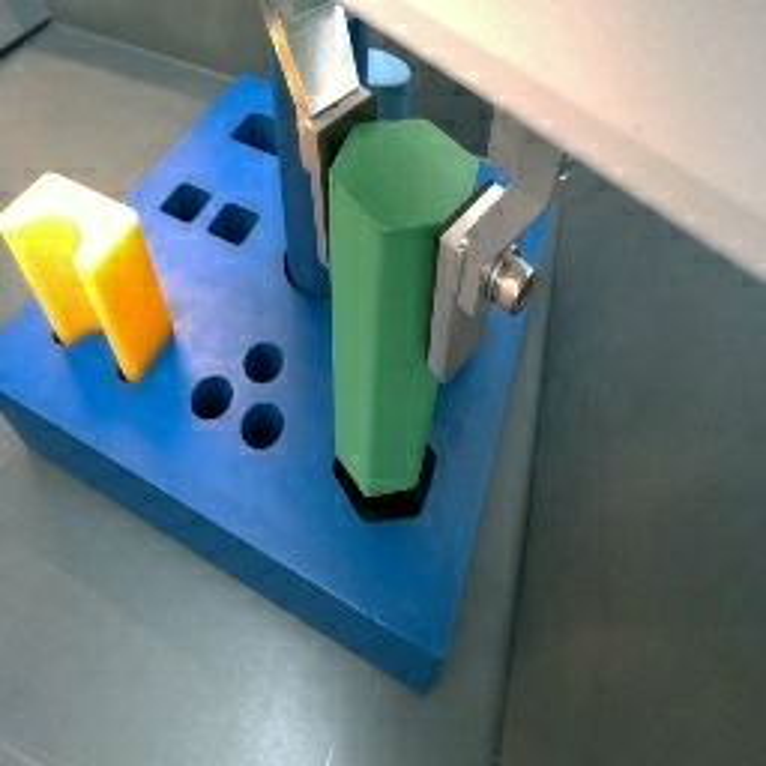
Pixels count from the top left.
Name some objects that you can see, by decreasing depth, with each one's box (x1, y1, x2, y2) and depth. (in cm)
blue cylinder: [365, 48, 410, 120], 24.5 cm
blue peg board: [0, 78, 524, 691], 19.9 cm
yellow plastic block: [0, 174, 174, 380], 17.6 cm

